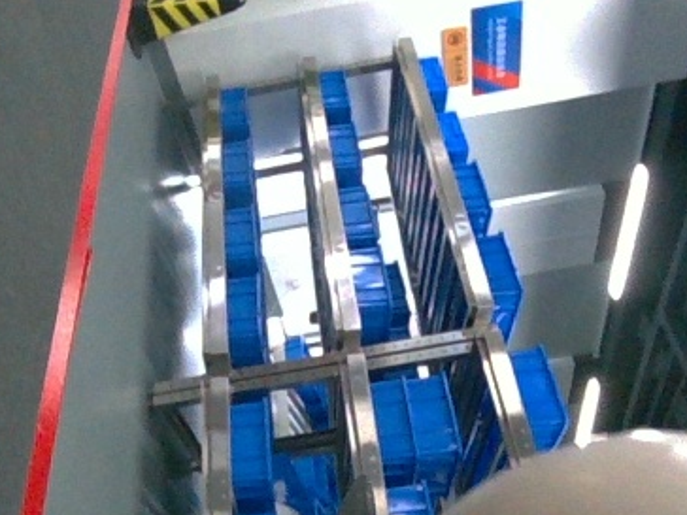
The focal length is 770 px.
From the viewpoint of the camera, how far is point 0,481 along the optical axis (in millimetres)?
359

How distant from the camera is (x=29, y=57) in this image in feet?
1.713

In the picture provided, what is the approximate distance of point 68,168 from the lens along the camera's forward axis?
54.7cm

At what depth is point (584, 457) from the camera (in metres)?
0.084

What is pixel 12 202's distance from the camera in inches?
17.61
